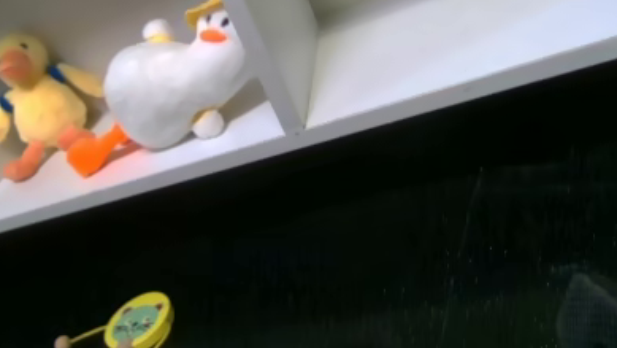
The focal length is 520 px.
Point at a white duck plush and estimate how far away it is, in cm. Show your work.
Location: (172, 80)
Endpoints: (131, 47), (172, 143)
Size in pixels = sqrt((172 - 131)^2 + (143 - 47)^2) = 104 px
Physical size: about 7.4 cm
Depth = focal length * physical size / size in pixels = 520 * 7.4 / 104 = 37.0 cm
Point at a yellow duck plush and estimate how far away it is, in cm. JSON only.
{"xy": [42, 105], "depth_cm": 46.8}
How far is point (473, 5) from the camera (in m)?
0.358
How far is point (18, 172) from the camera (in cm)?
46.1
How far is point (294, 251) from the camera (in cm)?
36.1
